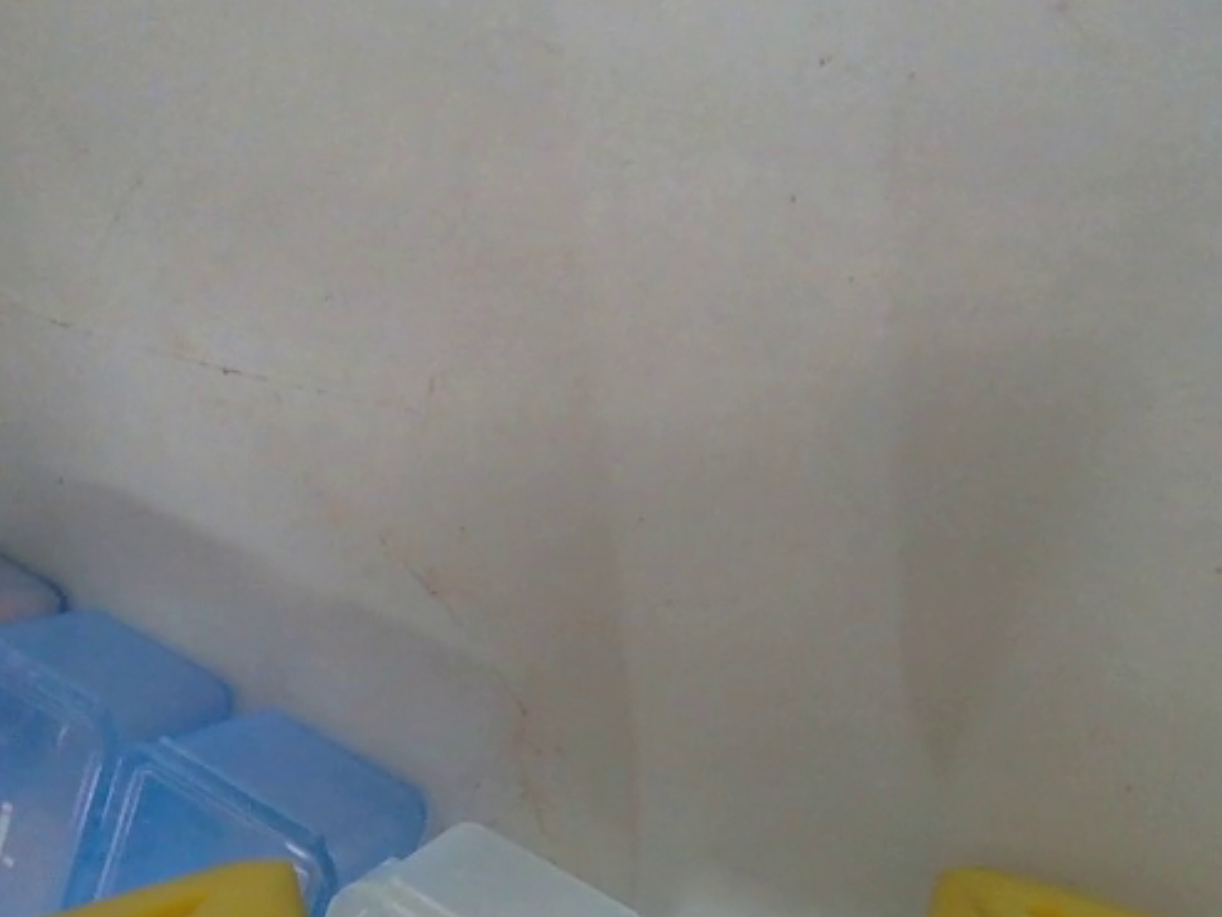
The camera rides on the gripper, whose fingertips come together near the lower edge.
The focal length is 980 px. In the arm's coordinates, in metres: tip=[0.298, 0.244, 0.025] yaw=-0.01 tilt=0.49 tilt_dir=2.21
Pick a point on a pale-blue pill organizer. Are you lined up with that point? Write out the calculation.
Pale-blue pill organizer: at (13, 774)
Where the gripper would land: (651, 865)
Offset right in the image: about -0.066 m
Offset up in the image: about 0.009 m
Image right, in the arm's axes = (cos(yaw), sin(yaw)) = (cos(-0.01), sin(-0.01)) = (1.000, -0.010)
Image up, in the arm's axes = (-sin(yaw), cos(yaw)) = (0.010, 1.000)
Move = offset right * image right + offset up * image up = -0.066 * (1.000, -0.010) + 0.009 * (0.010, 1.000) = (-0.066, 0.010) m
Target = tip + move = (0.298, 0.244) + (-0.066, 0.010) = (0.232, 0.254) m
Length of the move = sqrt((-0.066)^2 + 0.010^2) = 0.067 m
Lined up (within 0.02 m)? 0.067 >= 0.02, so no
